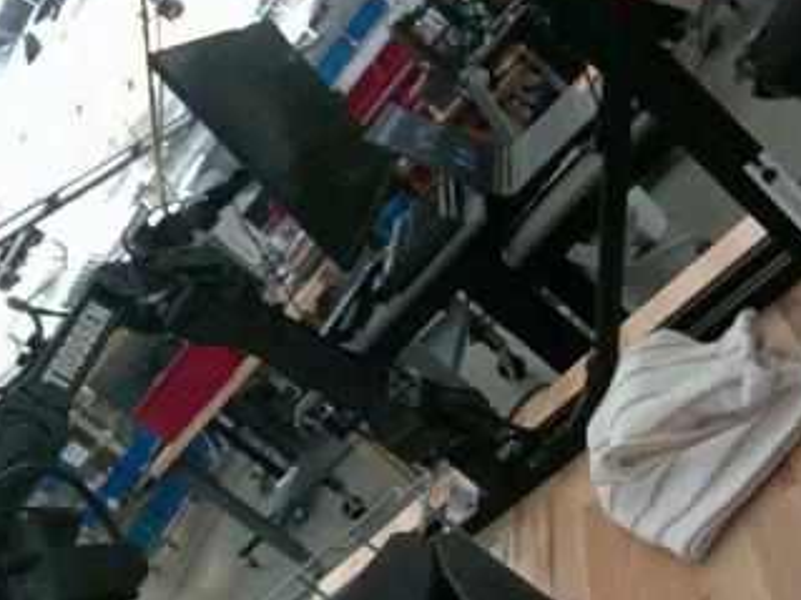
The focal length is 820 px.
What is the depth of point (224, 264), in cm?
72.7
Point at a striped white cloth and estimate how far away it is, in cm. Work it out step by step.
Position in the image: (709, 412)
Endpoints: (613, 519), (758, 339)
Apparent span = √((758 − 613)² + (519 − 339)²) = 231 px
Real span ≈ 16.8 cm
Depth = focal length × real span / apparent span = 820 × 16.8 / 231 = 59.6 cm
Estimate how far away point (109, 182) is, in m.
4.750
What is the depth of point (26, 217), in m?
4.613
